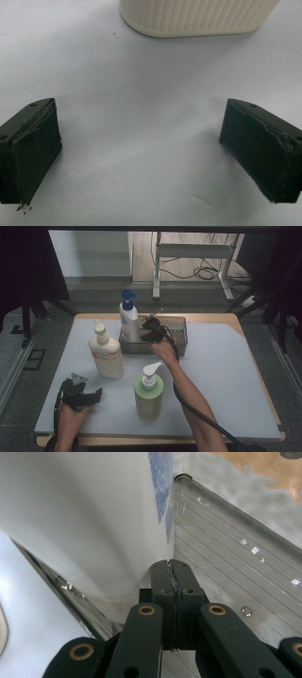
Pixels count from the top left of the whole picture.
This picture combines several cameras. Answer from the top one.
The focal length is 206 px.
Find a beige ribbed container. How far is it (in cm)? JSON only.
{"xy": [196, 16], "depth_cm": 11.8}
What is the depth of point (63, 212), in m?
0.09
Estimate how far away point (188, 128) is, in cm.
10.6
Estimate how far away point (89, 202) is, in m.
0.09
